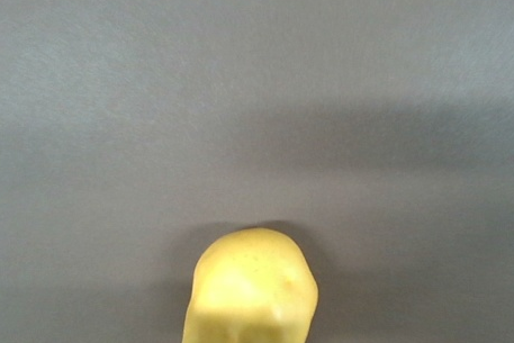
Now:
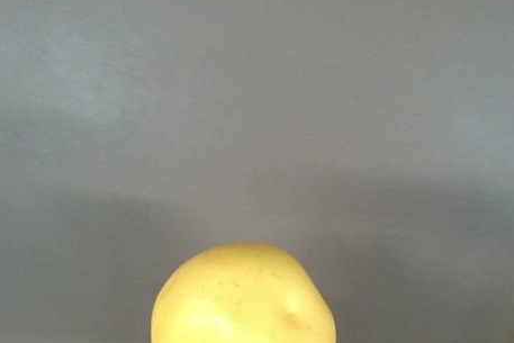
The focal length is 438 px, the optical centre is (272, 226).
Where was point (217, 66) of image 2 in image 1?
[375, 26]
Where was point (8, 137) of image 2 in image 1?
[120, 164]
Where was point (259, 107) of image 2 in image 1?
[432, 69]
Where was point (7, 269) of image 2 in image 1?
[142, 322]
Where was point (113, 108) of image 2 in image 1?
[248, 103]
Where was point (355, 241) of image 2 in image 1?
out of view
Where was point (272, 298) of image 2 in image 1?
moved
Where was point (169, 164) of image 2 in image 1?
[327, 160]
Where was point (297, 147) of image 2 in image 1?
[483, 111]
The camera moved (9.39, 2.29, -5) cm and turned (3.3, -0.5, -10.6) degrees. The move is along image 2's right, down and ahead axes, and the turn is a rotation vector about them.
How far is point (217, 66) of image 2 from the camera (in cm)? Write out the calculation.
In image 1: (375, 26)
Lens distortion: small
With the camera's turn undone = (375, 26) rotated by (-3.3, 0.5, 10.6) degrees = (409, 77)
Disparity in x = 409 - 217 = 192 px
Pixels from centre = 409 - 272 = 137 px
Depth = (focal length * move right - pixels from centre * move ahead) / disparity = (438 * 9.39 - 137 * (-5)) / 192 = (4112.82 - (-685)) / 192 = 4797.82 / 192 = 25.0 cm
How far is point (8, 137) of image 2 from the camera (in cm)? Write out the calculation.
In image 1: (120, 164)
Lens distortion: small
With the camera's turn undone = (120, 164) rotated by (-3.3, 0.5, 10.6) degrees = (137, 163)
Disparity in x = 137 - 8 = 129 px
Pixels from centre = 137 - 272 = -135 px
Depth = (focal length * move right - pixels from centre * move ahead) / disparity = (438 * 9.39 - (-135) * (-5)) / 129 = (4112.82 - 675) / 129 = 3437.82 / 129 = 26.6 cm
